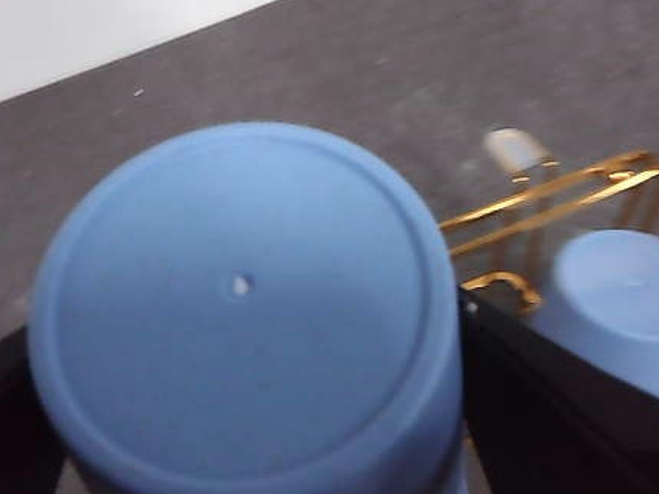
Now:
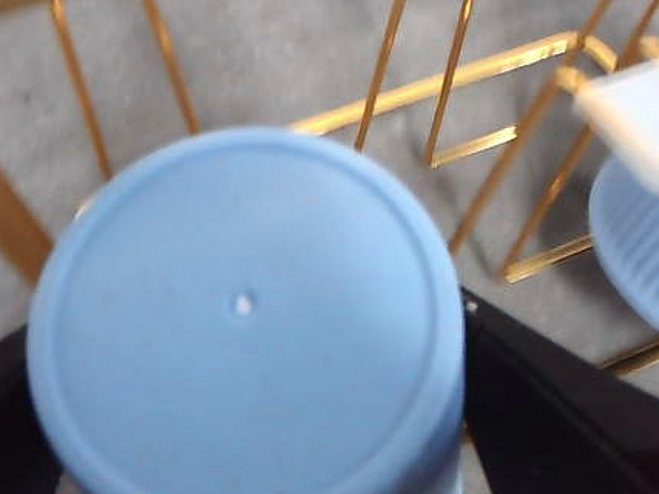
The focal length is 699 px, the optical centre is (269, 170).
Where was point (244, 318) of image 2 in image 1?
moved
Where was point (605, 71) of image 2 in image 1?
[520, 294]
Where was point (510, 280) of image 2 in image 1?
hidden
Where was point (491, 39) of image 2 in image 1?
hidden
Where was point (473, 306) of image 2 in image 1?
on the gripper
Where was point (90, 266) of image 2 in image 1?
moved
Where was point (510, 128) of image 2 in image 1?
hidden
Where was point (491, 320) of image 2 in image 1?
on the gripper
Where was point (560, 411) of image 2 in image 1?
on the gripper
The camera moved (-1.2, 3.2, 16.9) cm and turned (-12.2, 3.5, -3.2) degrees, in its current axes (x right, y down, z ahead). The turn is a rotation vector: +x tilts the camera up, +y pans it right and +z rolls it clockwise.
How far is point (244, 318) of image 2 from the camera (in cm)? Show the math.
Same point in image 1: it moved, so can't triangulate
Estimated depth: about 9.1 cm
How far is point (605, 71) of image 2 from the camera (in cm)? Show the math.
Same point in image 1: (520, 294)
Lens distortion: small
Without the rotation = (520, 294) rotated by (12.2, -3.5, 3.2) degrees = (466, 155)
Disparity in x = 466 - 605 = -139 px
Pixels from centre = 466 - 269 = 197 px
Depth = (focal length * move right - pixels from centre * move ahead) / disparity = (699 * (-1.2) - 197 * 16.9) / (-139) = (-838.8 - 3329.3) / (-139) = -4168.1 / (-139) = 30.0 cm
